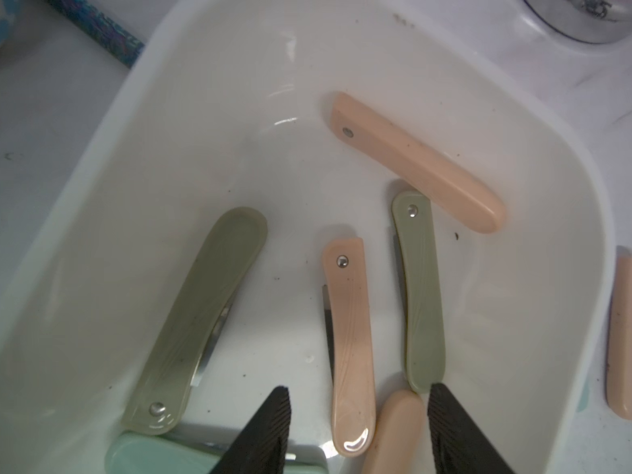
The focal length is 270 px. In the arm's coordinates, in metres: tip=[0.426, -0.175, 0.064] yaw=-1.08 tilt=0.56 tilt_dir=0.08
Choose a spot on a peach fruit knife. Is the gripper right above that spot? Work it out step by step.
Peach fruit knife: at (349, 347)
Going straight down, the gripper lands at: (331, 358)
Gap right in the image ≈ 0.009 m
Gap up in the image ≈ 0.004 m
Image right, in the arm's axes = (cos(yaw), sin(yaw)) = (cos(-1.08), sin(-1.08)) = (0.471, -0.882)
Image up, in the arm's axes = (-sin(yaw), cos(yaw)) = (0.882, 0.471)
Move = gap right × image right + gap up × image up = 0.009 × (0.471, -0.882) + 0.004 × (0.882, 0.471) = (0.008, -0.006) m
Goal = tip + move = (0.426, -0.175) + (0.008, -0.006) = (0.434, -0.181) m
Distance to move = √(0.008² + (-0.006)²) = 0.010 m
Lined up (within 0.02 m)? 0.010 < 0.02, so yes
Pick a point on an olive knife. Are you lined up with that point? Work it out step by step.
Olive knife: at (420, 292)
Going straight down, the gripper lands at: (331, 358)
Gap right in the image ≈ 0.045 m
Gap up in the image ≈ 0.028 m
Image right, in the arm's axes = (cos(yaw), sin(yaw)) = (cos(-1.08), sin(-1.08)) = (0.471, -0.882)
Image up, in the arm's axes = (-sin(yaw), cos(yaw)) = (0.882, 0.471)
Move = gap right × image right + gap up × image up = 0.045 × (0.471, -0.882) + 0.028 × (0.882, 0.471) = (0.046, -0.027) m
Goal = tip + move = (0.426, -0.175) + (0.046, -0.027) = (0.472, -0.202) m
Distance to move = √(0.046² + (-0.027)²) = 0.053 m
Lined up (within 0.02 m)? 0.053 ≥ 0.02, so no
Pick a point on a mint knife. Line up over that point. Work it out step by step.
Mint knife: at (149, 458)
Going straight down, the gripper lands at: (331, 358)
Gap right in the image ≈ -0.076 m
Gap up in the image ≈ -0.031 m
Image right, in the arm's axes = (cos(yaw), sin(yaw)) = (cos(-1.08), sin(-1.08)) = (0.471, -0.882)
Image up, in the arm's axes = (-sin(yaw), cos(yaw)) = (0.882, 0.471)
Move = gap right × image right + gap up × image up = -0.076 × (0.471, -0.882) + (-0.031) × (0.882, 0.471) = (-0.063, 0.052) m
Goal = tip + move = (0.426, -0.175) + (-0.063, 0.052) = (0.363, -0.123) m
Distance to move = √((-0.063)² + 0.052²) = 0.082 m
Lined up before the move (within 0.02 m)? 0.082 ≥ 0.02, so no
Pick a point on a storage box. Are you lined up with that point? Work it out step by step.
Storage box: at (568, 209)
Going straight down, the gripper lands at: (331, 358)
Gap right in the image ≈ 0.088 m
Gap up in the image ≈ 0.063 m
Image right, in the arm's axes = (cos(yaw), sin(yaw)) = (cos(-1.08), sin(-1.08)) = (0.471, -0.882)
Image up, in the arm's axes = (-sin(yaw), cos(yaw)) = (0.882, 0.471)
Move = gap right × image right + gap up × image up = 0.088 × (0.471, -0.882) + 0.063 × (0.882, 0.471) = (0.097, -0.048) m
Goal = tip + move = (0.426, -0.175) + (0.097, -0.048) = (0.523, -0.223) m
Distance to move = √(0.097² + (-0.048)²) = 0.108 m
Lined up (within 0.02 m)? 0.108 ≥ 0.02, so no
